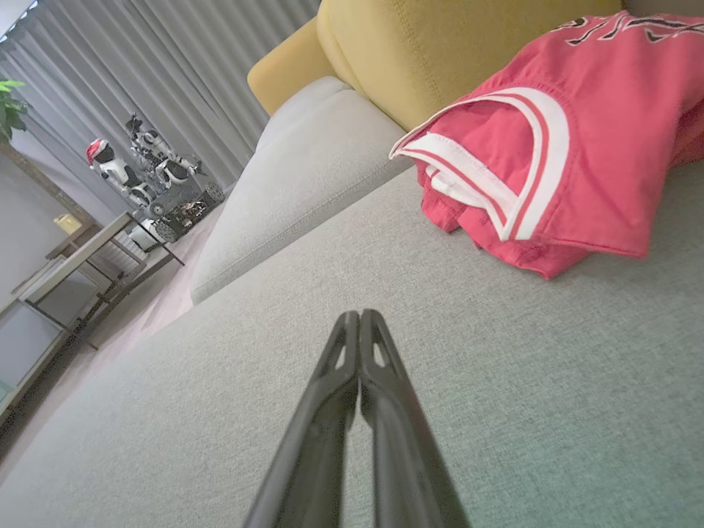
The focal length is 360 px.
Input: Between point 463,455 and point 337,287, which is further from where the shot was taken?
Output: point 337,287
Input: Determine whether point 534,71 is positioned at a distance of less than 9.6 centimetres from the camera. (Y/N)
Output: N.
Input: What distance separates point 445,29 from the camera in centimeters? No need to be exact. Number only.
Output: 50
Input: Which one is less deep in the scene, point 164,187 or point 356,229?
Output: point 356,229
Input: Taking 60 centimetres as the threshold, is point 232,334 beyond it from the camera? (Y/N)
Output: N.
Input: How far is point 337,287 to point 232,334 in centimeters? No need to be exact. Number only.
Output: 12
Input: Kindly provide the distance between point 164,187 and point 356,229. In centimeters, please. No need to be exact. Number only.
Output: 355
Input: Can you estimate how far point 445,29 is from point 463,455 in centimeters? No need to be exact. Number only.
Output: 53
